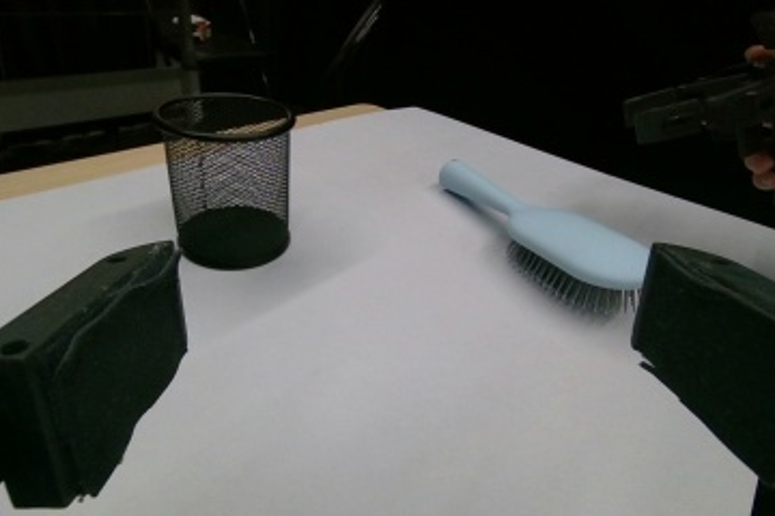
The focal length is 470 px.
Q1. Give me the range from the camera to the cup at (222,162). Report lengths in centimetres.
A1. 28.3 cm

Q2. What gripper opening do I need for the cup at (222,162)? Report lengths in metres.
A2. 0.074 m

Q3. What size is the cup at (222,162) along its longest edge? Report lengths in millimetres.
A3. 126 mm

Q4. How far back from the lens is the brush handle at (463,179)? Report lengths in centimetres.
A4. 44.1 cm

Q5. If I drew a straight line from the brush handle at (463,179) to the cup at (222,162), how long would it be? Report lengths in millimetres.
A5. 236 mm

